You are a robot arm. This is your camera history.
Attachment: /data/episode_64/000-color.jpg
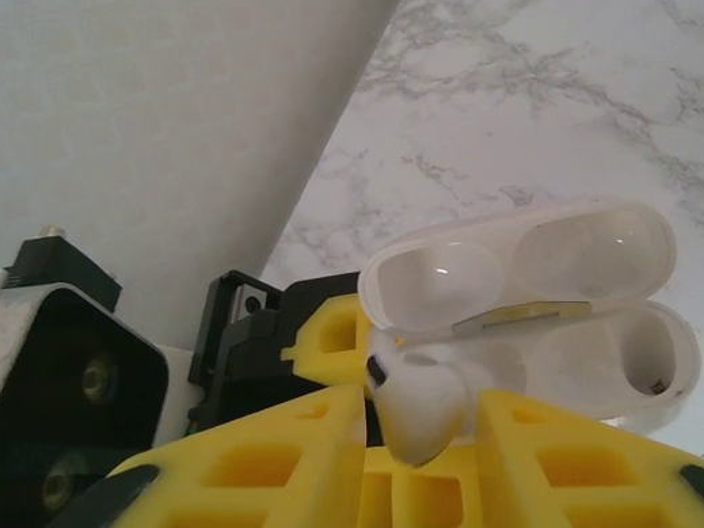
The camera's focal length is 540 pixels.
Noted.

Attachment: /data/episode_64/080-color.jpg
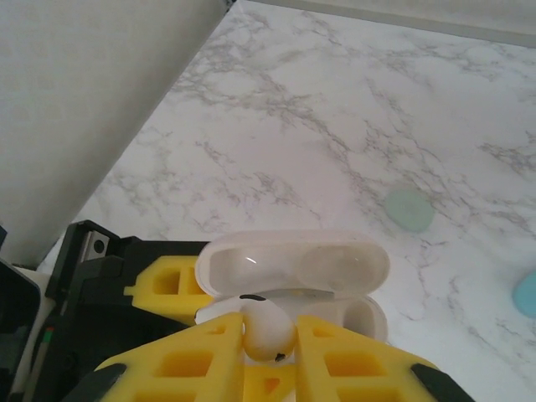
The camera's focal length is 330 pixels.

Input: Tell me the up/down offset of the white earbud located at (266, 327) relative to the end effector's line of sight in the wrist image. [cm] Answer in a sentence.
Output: The white earbud located at (266, 327) is 0.8 cm up.
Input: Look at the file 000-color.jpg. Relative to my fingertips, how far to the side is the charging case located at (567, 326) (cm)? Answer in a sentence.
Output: I'd say 2.9 cm right.
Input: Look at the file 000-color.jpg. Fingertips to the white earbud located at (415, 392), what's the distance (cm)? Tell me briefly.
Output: Looks like 0.9 cm.
